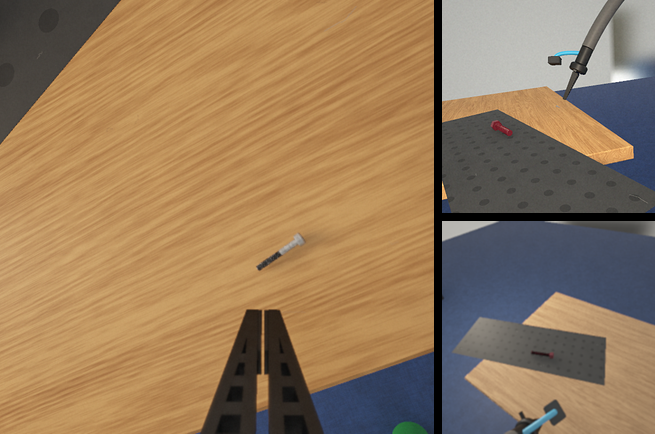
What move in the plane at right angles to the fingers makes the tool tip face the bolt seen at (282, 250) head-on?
right: 0.8cm, up: 1.1cm
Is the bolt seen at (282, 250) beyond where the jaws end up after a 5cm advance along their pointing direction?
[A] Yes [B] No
[B]
